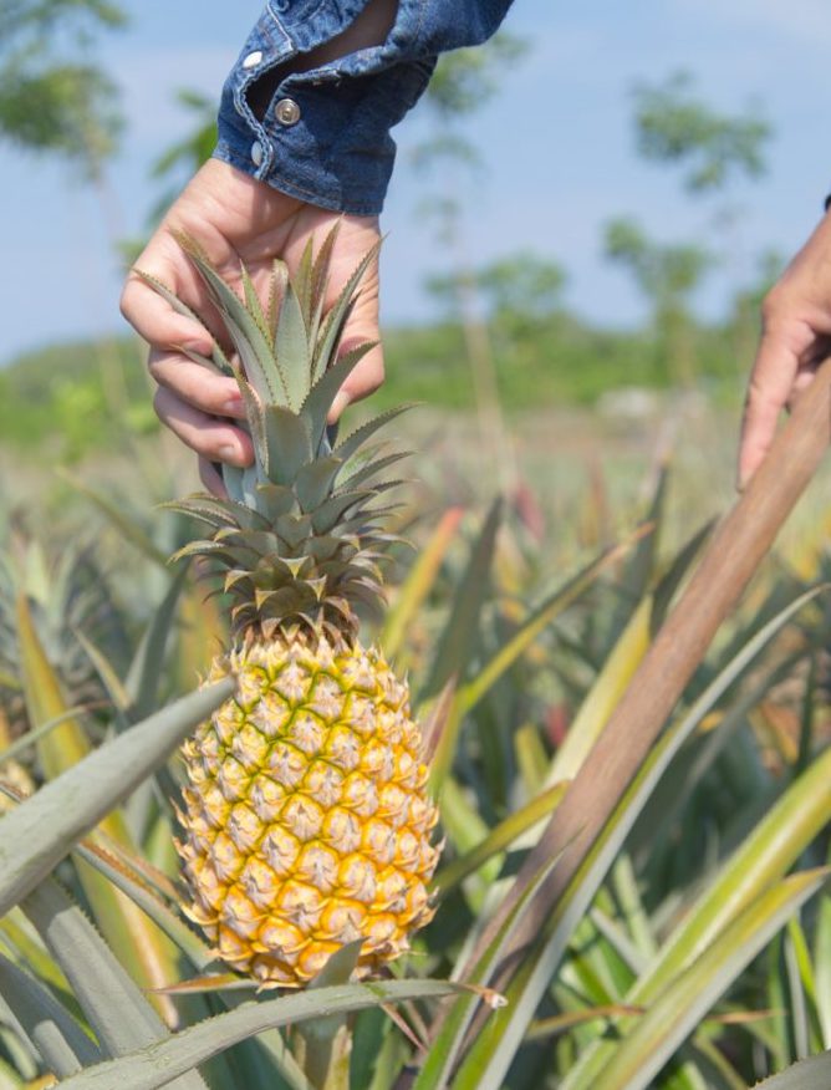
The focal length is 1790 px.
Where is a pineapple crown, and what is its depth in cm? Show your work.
Location: (297, 462)
Endpoints: (279, 260), (309, 630)
Size in the image = sqrt((309 - 279)^2 + (630 - 260)^2) = 371 px
Physical size ≈ 15.7 cm
Depth = focal length * physical size / size in the image = 1790 * 15.7 / 371 = 75.7 cm
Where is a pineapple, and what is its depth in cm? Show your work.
Location: (301, 667)
Endpoints: (276, 263), (314, 972)
Size in the image = sqrt((314 - 276)^2 + (972 - 263)^2) = 710 px
Physical size ≈ 29.7 cm
Depth = focal length * physical size / size in the image = 1790 * 29.7 / 710 = 74.9 cm
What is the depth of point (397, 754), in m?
0.758
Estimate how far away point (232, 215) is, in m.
0.856
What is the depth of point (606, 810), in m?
0.790
